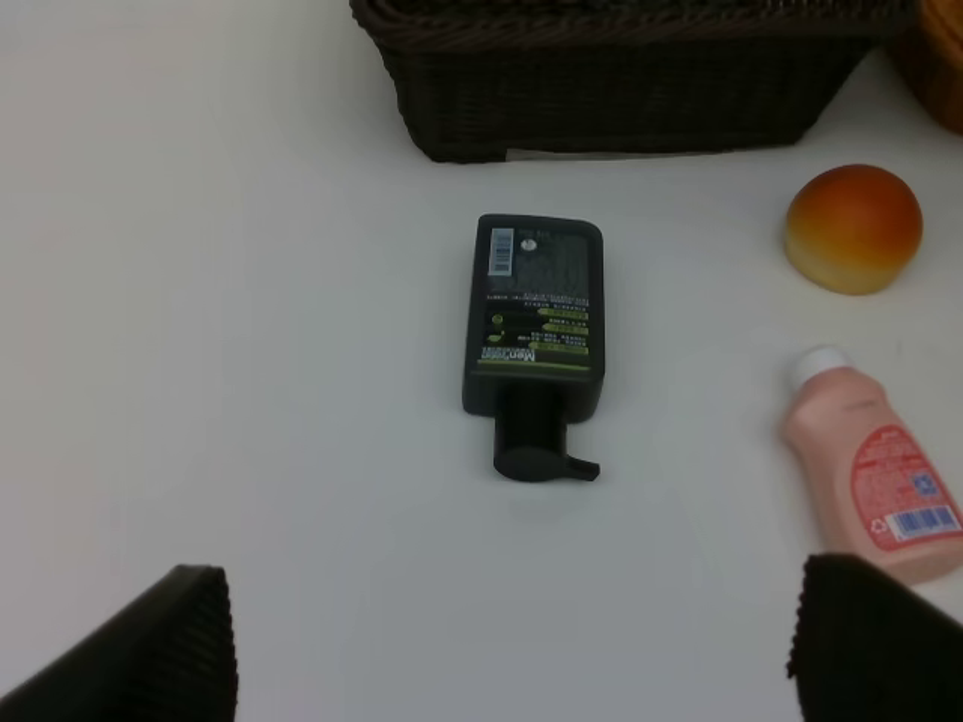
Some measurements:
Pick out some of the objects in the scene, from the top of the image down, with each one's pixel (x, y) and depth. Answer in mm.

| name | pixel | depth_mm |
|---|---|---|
| dark brown wicker basket | [476, 80] | 470 |
| bread bun | [853, 229] | 459 |
| black pump bottle | [534, 363] | 404 |
| pink bottle | [877, 497] | 378 |

